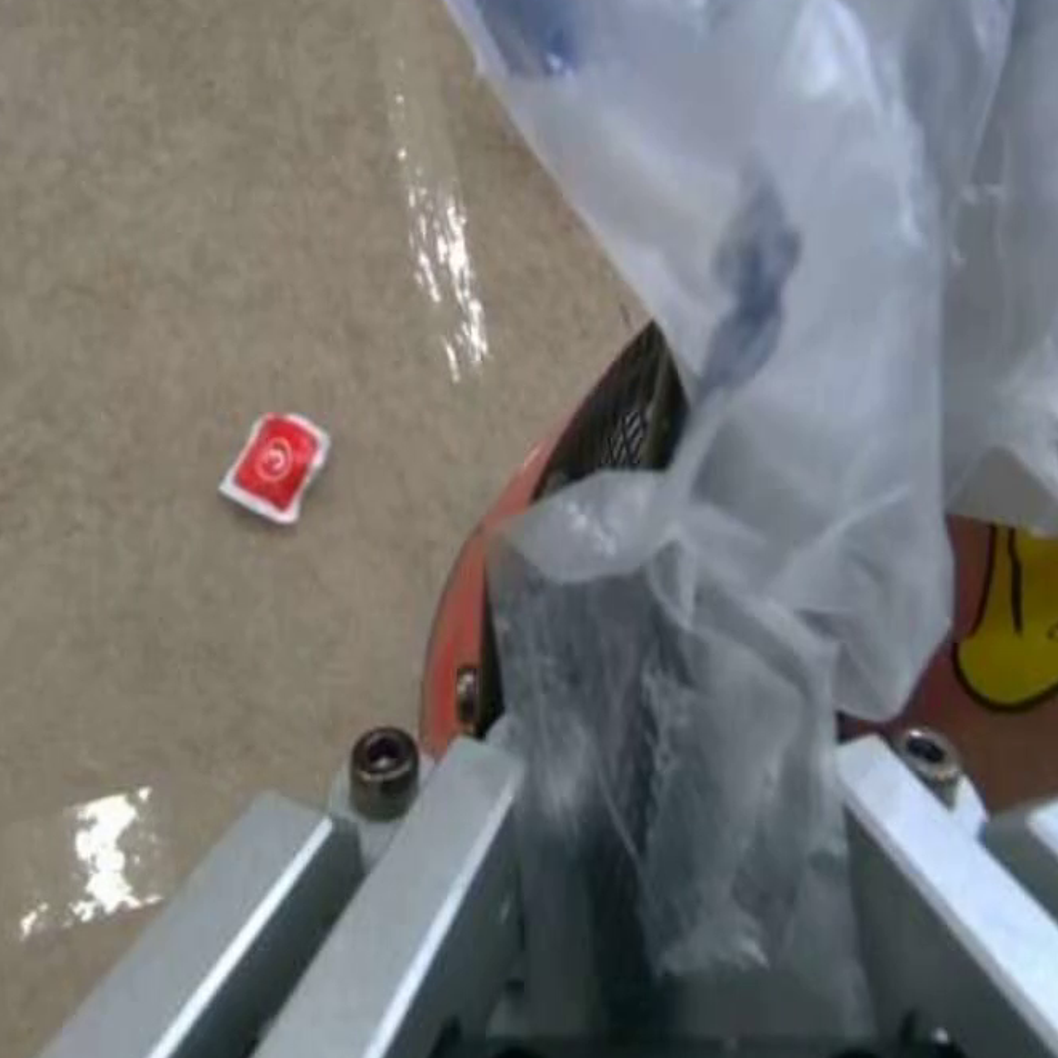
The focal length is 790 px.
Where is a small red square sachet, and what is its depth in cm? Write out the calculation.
Position in the image: (281, 457)
Edge pixels: (244, 447), (311, 481)
Apparent size = sqrt((311 - 244)^2 + (481 - 447)^2) = 75 px
True size ≈ 4.2 cm
Distance = focal length * true size / apparent size = 790 * 4.2 / 75 = 44.2 cm
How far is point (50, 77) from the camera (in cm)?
50.4
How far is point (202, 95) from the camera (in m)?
0.528
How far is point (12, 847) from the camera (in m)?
0.377
